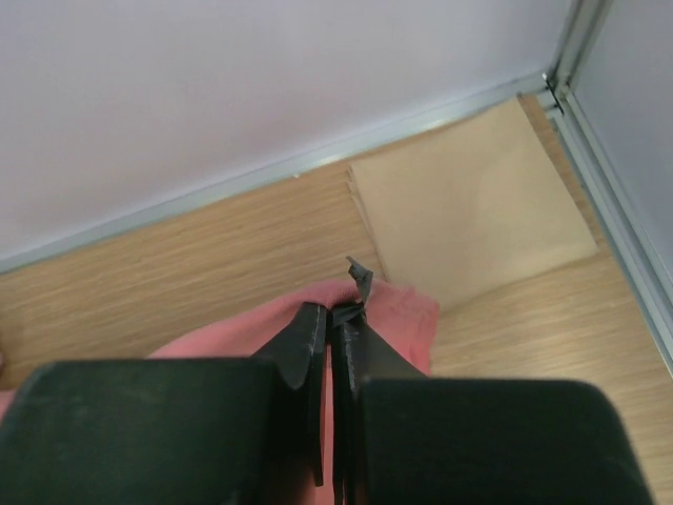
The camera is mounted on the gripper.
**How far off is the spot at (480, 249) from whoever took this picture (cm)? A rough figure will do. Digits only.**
47

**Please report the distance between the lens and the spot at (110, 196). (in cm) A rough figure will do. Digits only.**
59

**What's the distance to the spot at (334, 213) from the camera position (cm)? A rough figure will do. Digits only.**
55

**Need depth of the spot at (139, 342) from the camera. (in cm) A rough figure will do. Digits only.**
57

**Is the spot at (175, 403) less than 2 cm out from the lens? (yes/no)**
No

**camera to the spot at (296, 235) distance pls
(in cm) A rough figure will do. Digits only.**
56

